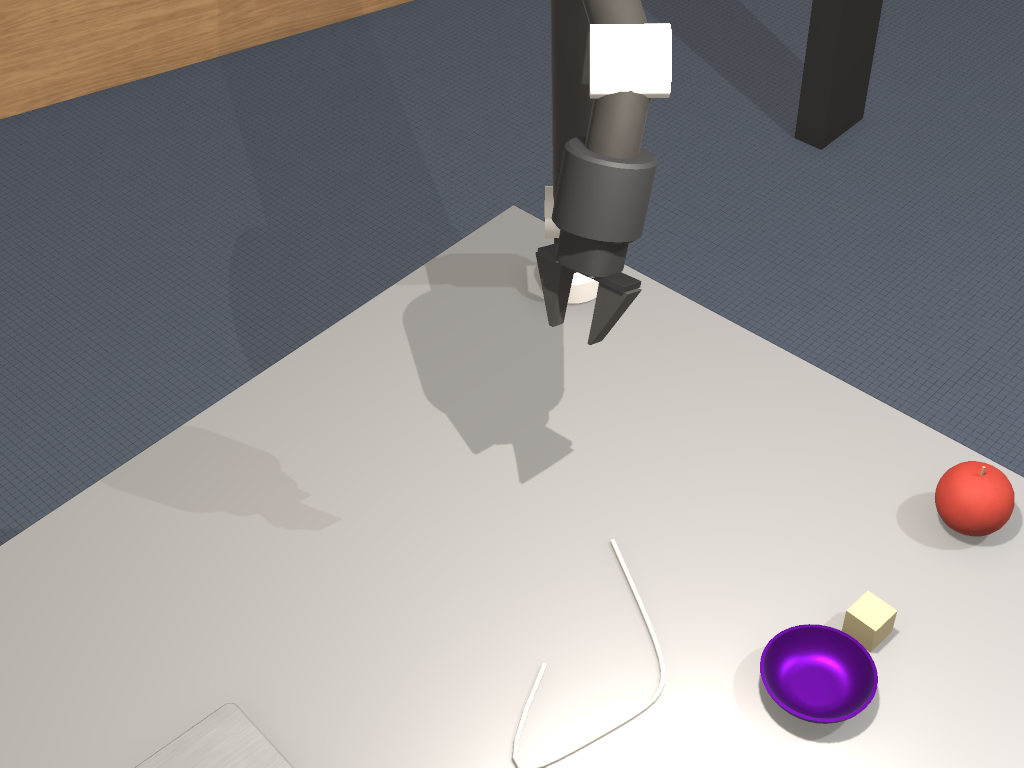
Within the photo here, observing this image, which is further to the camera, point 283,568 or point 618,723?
point 283,568

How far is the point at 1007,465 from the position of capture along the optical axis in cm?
233.6

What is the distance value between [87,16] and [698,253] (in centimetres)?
149.1

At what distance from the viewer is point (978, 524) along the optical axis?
4.113ft

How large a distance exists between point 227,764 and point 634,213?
547mm

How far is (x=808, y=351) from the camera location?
2.552 m

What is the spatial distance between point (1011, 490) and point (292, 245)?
1.838 meters

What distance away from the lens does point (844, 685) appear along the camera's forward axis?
1172mm

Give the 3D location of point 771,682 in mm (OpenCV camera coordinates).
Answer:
(217, 249, 1167)

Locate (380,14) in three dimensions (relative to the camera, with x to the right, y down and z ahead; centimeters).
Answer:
(-32.9, -92.4, 349.4)

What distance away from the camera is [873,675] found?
1.155 metres

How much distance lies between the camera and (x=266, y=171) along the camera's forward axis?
3.013m

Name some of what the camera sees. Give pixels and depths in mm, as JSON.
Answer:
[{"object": "block", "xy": [869, 620], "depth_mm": 1187}]

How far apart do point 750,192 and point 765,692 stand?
187.8 centimetres

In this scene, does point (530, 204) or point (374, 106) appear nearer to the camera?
point (530, 204)

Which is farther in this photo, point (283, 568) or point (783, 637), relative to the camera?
point (283, 568)

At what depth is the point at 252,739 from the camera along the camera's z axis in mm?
1141

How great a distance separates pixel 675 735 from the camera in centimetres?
114.7
